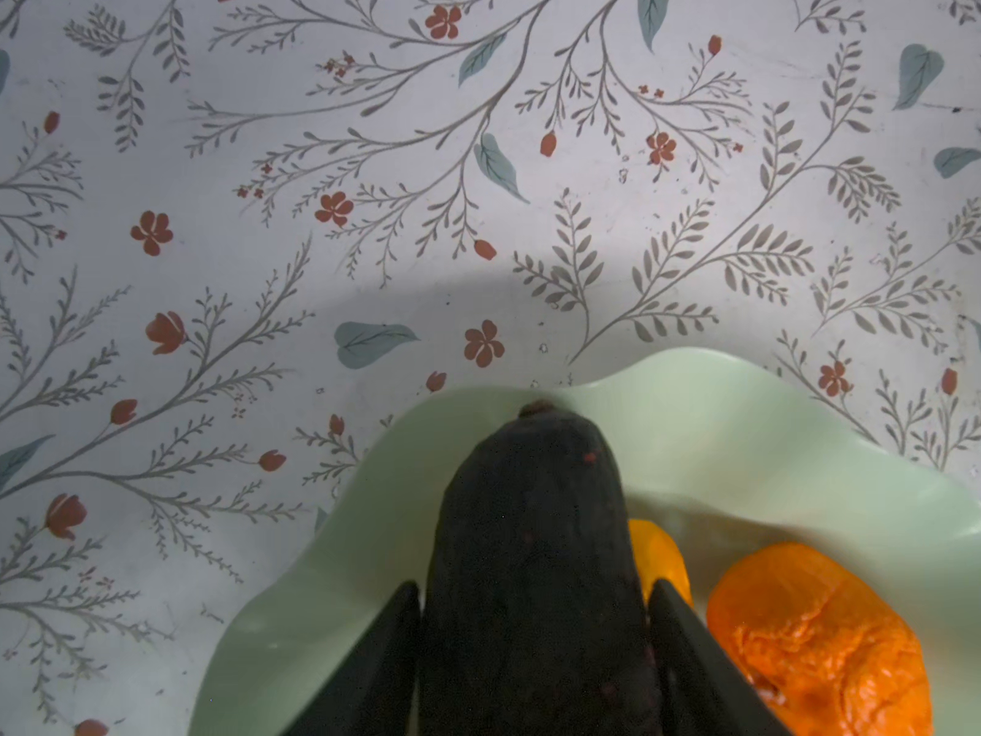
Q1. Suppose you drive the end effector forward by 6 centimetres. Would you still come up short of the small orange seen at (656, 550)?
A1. Nope

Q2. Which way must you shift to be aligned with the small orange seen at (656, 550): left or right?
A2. Right

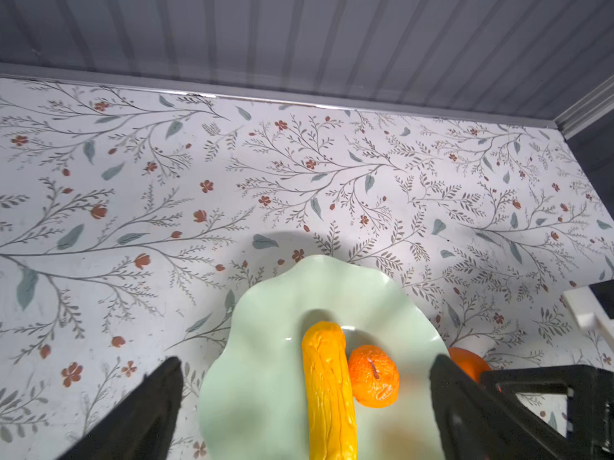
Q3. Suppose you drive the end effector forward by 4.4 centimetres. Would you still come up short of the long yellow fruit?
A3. Yep

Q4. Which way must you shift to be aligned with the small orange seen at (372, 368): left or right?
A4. Right

